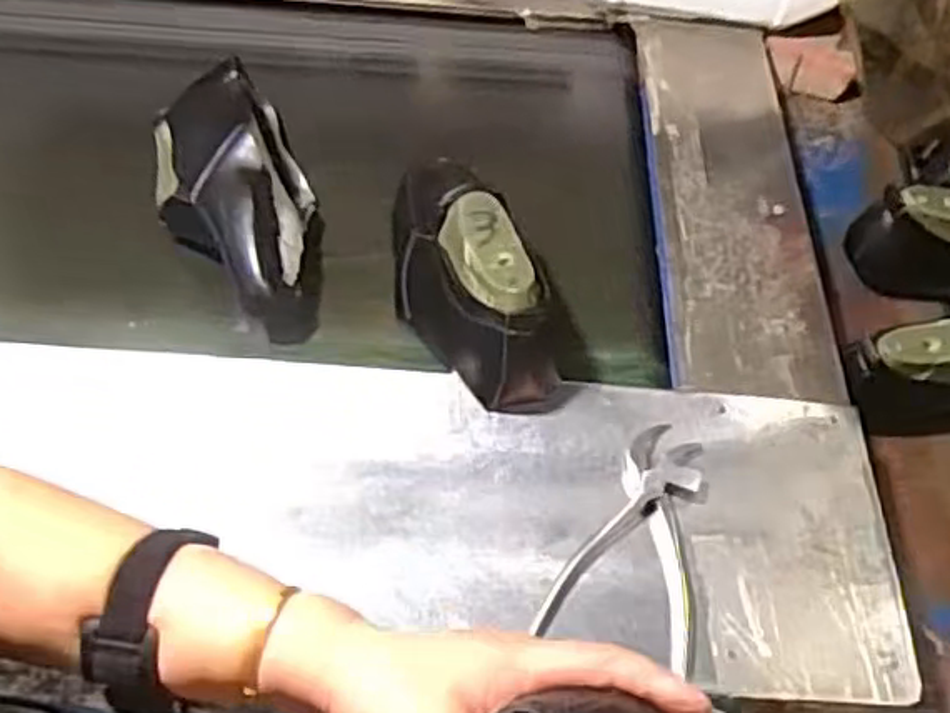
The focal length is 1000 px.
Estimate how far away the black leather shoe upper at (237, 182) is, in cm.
82.1
